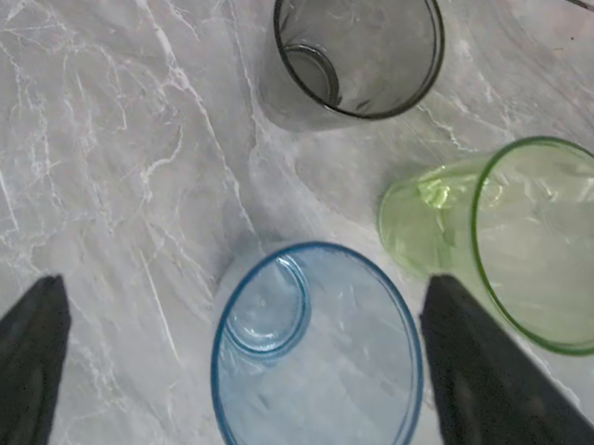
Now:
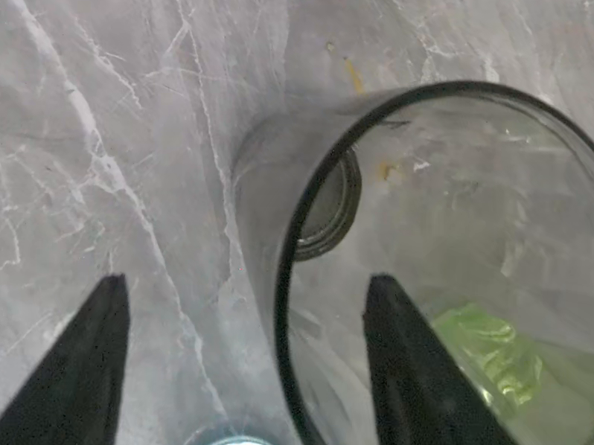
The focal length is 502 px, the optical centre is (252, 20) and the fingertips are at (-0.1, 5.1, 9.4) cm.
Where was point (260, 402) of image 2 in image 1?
[278, 227]
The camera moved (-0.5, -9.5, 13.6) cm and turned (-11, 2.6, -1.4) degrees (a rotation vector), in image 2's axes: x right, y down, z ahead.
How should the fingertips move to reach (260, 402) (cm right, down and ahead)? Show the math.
Match in image 1: (278, 227)
Lens distortion: small
Without the rotation = (278, 227) rotated by (11, -2.6, 1.4) degrees = (251, 121)
Disparity in y = 121 − 402 = -281 px
Pixels from centre = 121 − 20 = 101 px
Depth = (focal length × move down − pixels from centre × move ahead) / disparity = (502 × (-9.5) − 101 × 13.6) / (-281) = (-4769 − 1373.6) / (-281) = -6142.6 / (-281) = 21.9 cm
Right of the camera ≈ 0.4 cm
Down from the camera ≈ 15.6 cm
Offset = (right, down, depth) − fingertips = (0.4, 15.6, 21.9) − (-0.1, 5.1, 9.4) = (0.5, 10.5, 12.5) cm
Between the fingers? no
